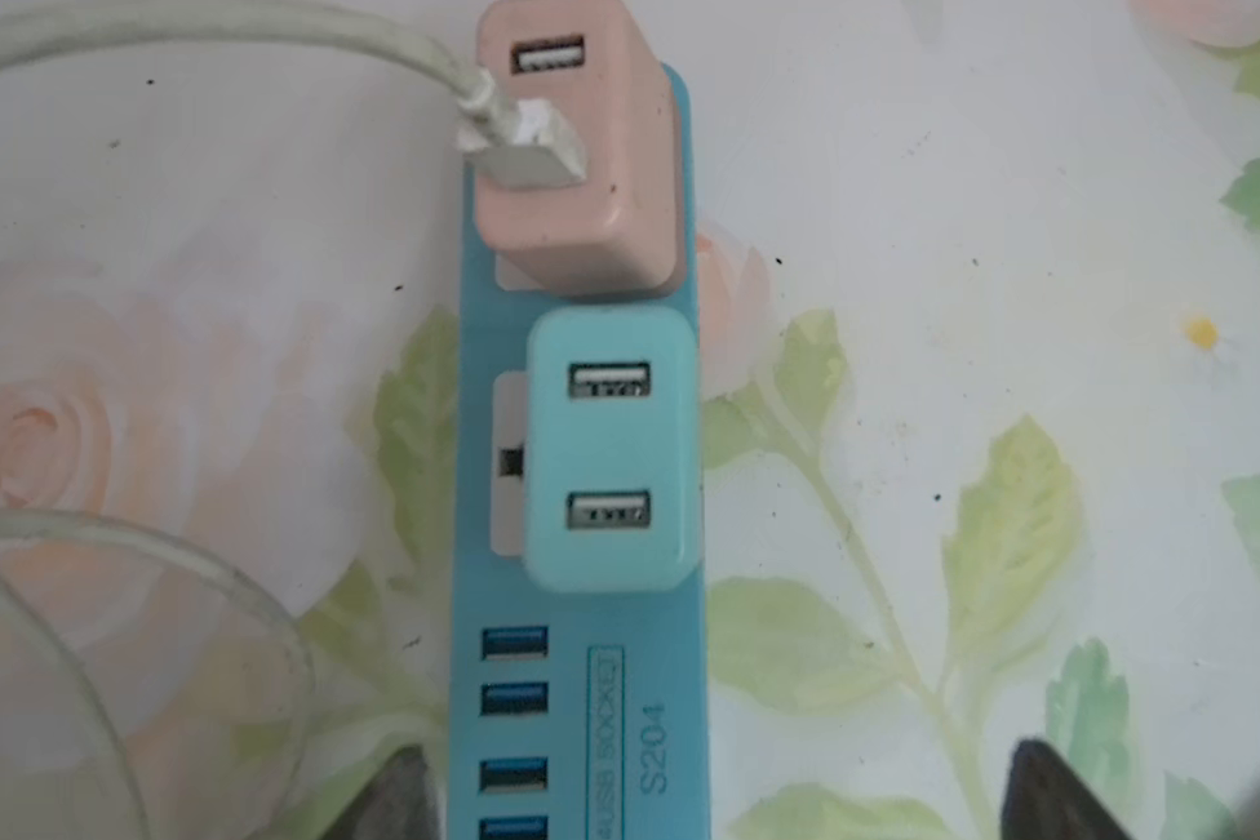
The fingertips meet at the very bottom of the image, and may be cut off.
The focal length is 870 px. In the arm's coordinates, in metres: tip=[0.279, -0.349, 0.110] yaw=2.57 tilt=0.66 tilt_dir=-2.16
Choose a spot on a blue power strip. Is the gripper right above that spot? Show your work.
Blue power strip: at (671, 670)
Where the gripper would land: (723, 639)
Gap right in the picture ≈ -0.010 m
Gap up in the picture ≈ -0.001 m
Picture right, in the arm's axes = (cos(yaw), sin(yaw)) = (cos(2.57), sin(2.57)) = (-0.841, 0.541)
Picture up, in the arm's axes = (-sin(yaw), cos(yaw)) = (-0.541, -0.841)
Move = gap right * picture right + gap up * picture up = -0.010 * (-0.841, 0.541) + (-0.001) * (-0.541, -0.841) = (0.009, -0.005) m
Target = tip + move = (0.279, -0.349) + (0.009, -0.005) = (0.288, -0.354) m
Length of the move = sqrt(0.009^2 + (-0.005)^2) = 0.010 m
Lined up (within 0.02 m)? 0.010 < 0.02, so yes
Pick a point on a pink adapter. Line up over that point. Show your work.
Pink adapter: at (608, 217)
Where the gripper would land: (723, 639)
Gap right in the picture ≈ -0.019 m
Gap up in the picture ≈ 0.070 m
Picture right, in the arm's axes = (cos(yaw), sin(yaw)) = (cos(2.57), sin(2.57)) = (-0.841, 0.541)
Picture up, in the arm's axes = (-sin(yaw), cos(yaw)) = (-0.541, -0.841)
Move = gap right * picture right + gap up * picture up = -0.019 * (-0.841, 0.541) + 0.070 * (-0.541, -0.841) = (-0.022, -0.069) m
Target = tip + move = (0.279, -0.349) + (-0.022, -0.069) = (0.257, -0.418) m
Length of the move = sqrt((-0.022)^2 + (-0.069)^2) = 0.072 m
Lined up already (within 0.02 m)? 0.072 >= 0.02, so no
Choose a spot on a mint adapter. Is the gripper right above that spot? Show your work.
Mint adapter: at (608, 449)
Where the gripper would land: (723, 639)
Gap right in the picture ≈ -0.018 m
Gap up in the picture ≈ 0.037 m
Picture right, in the arm's axes = (cos(yaw), sin(yaw)) = (cos(2.57), sin(2.57)) = (-0.841, 0.541)
Picture up, in the arm's axes = (-sin(yaw), cos(yaw)) = (-0.541, -0.841)
Move = gap right * picture right + gap up * picture up = -0.018 * (-0.841, 0.541) + 0.037 * (-0.541, -0.841) = (-0.005, -0.041) m
Target = tip + move = (0.279, -0.349) + (-0.005, -0.041) = (0.274, -0.390) m
Length of the move = sqrt((-0.005)^2 + (-0.041)^2) = 0.041 m
Lined up (within 0.02 m)? 0.041 >= 0.02, so no
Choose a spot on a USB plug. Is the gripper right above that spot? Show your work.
USB plug: at (515, 161)
Where the gripper would land: (723, 639)
Gap right in the picture ≈ -0.031 m
Gap up in the picture ≈ 0.074 m
Picture right, in the arm's axes = (cos(yaw), sin(yaw)) = (cos(2.57), sin(2.57)) = (-0.841, 0.541)
Picture up, in the arm's axes = (-sin(yaw), cos(yaw)) = (-0.541, -0.841)
Move = gap right * picture right + gap up * picture up = -0.031 * (-0.841, 0.541) + 0.074 * (-0.541, -0.841) = (-0.014, -0.079) m
Target = tip + move = (0.279, -0.349) + (-0.014, -0.079) = (0.265, -0.428) m
Length of the move = sqrt((-0.014)^2 + (-0.079)^2) = 0.080 m
Lined up (within 0.02 m)? 0.080 >= 0.02, so no
